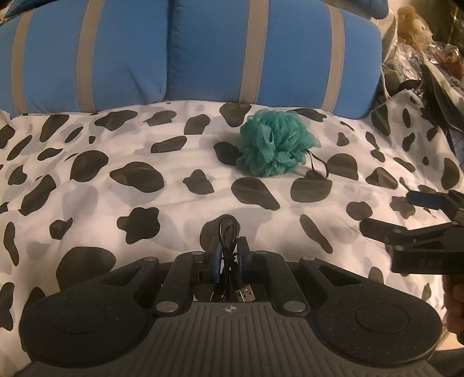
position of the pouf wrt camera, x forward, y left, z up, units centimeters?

(30.2, -6.1, 6.8)

